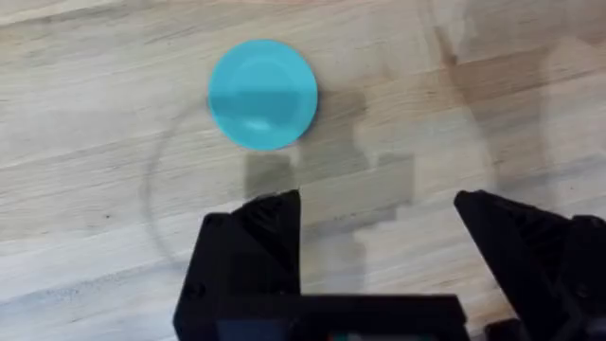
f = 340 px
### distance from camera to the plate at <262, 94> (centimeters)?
37.1 centimeters

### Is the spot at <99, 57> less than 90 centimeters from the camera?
yes

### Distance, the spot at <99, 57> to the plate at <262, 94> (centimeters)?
17.2 centimeters

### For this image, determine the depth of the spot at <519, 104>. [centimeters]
39.9 centimeters

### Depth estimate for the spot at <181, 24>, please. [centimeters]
36.0 centimeters

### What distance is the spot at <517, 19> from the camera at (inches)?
15.2 inches

